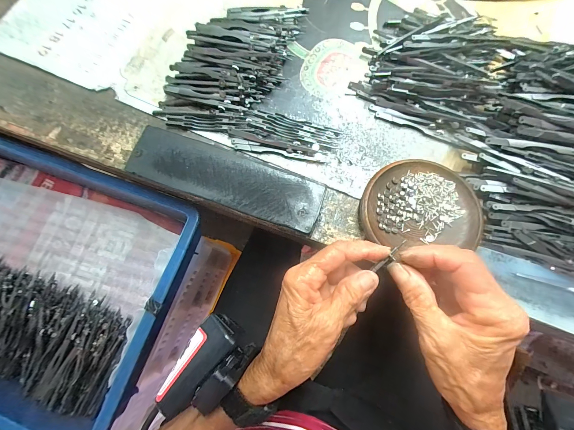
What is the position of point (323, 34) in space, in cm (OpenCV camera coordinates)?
(4.7, -23.4, 35.3)

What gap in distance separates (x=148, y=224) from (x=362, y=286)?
31.8 centimetres

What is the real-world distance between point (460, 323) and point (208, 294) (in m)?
0.492

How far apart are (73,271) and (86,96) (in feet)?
0.760

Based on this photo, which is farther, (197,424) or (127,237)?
(127,237)

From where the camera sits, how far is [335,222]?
0.289 meters

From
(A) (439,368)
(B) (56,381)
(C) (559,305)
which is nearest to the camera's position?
(A) (439,368)

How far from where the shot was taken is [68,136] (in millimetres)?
311

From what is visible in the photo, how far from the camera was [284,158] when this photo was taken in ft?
1.007

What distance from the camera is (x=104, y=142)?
0.312 meters

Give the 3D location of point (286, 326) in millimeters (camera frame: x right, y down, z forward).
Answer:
(0, 78, 189)

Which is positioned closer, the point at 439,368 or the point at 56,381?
the point at 439,368

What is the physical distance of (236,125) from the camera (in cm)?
31.1

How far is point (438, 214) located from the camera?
0.917 ft

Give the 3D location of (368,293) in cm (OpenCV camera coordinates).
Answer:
(6.2, 5.9, 20.7)

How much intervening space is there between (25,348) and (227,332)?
0.996ft

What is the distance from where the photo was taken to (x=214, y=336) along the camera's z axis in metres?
0.195

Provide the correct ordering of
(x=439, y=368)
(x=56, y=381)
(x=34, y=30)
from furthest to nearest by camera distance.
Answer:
(x=34, y=30) > (x=56, y=381) > (x=439, y=368)

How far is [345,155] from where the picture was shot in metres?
0.307

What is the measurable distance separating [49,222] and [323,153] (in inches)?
15.46

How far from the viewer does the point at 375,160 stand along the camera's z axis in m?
0.305

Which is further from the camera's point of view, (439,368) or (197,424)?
(197,424)

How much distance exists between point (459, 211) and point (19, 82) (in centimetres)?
53.1
